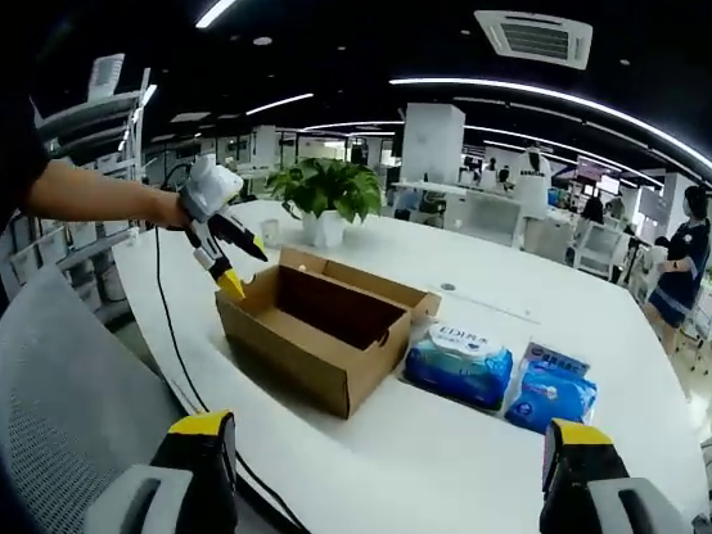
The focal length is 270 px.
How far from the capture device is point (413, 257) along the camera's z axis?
2.774 ft

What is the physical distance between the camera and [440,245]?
0.98 meters

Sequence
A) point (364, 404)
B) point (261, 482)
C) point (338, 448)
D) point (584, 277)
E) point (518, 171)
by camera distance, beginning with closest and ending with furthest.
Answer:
point (261, 482), point (338, 448), point (364, 404), point (584, 277), point (518, 171)

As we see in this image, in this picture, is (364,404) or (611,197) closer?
(364,404)

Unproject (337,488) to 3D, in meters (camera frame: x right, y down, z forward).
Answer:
(-0.027, 0.225, 0.211)

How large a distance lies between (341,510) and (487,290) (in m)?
0.61

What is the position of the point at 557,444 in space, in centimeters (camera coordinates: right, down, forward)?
(7.3, 6.5, 6.4)

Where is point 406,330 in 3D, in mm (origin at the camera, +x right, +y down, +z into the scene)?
(72, 91, 376)

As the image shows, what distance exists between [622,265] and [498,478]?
345.3 centimetres

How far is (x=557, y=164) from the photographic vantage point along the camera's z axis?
450.6 centimetres

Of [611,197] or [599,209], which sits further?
[611,197]

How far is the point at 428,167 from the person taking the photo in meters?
5.07

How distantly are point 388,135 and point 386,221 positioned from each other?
4872 millimetres

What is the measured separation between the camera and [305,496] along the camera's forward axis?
20.0 centimetres

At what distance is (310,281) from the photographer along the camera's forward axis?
1.590 ft

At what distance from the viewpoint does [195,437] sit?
75 millimetres

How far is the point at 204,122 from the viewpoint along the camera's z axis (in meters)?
5.40

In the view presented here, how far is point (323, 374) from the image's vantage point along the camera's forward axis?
0.29 m

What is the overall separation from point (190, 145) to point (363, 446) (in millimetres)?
7520

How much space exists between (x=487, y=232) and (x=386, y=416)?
6.188 feet

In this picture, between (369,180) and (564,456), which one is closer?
(564,456)

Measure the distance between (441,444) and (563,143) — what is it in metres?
6.72

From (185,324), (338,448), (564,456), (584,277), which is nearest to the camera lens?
(564,456)
